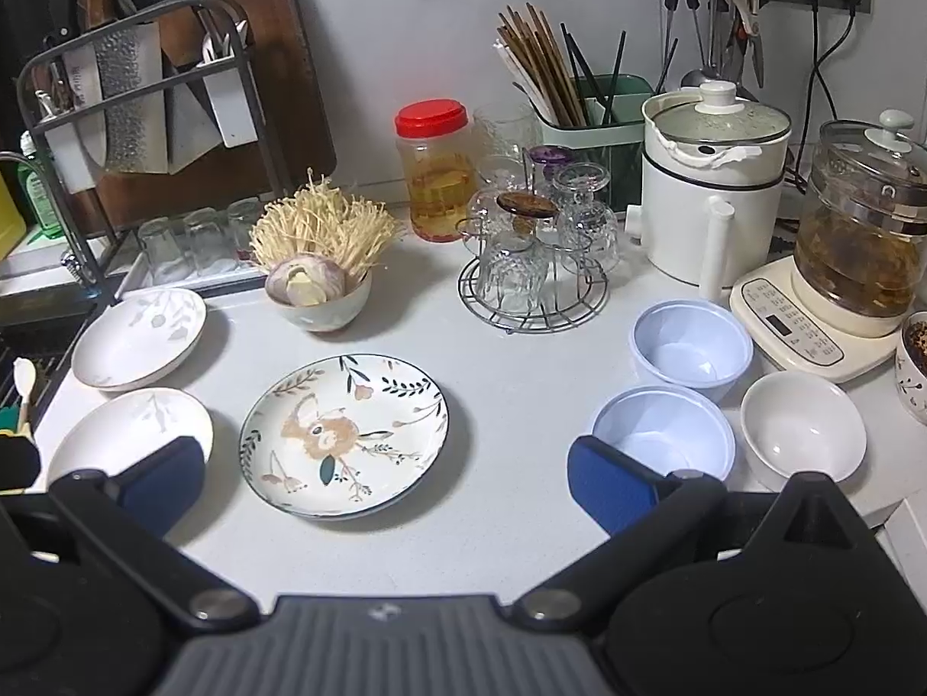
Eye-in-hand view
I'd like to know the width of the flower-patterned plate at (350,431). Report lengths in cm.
Around 18.5 cm, I'd say.

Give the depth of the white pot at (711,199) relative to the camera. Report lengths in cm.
Roughly 50.1 cm.

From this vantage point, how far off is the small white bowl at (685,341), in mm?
It's 510 mm away.

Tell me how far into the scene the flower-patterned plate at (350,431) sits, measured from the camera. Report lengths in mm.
497 mm or so.

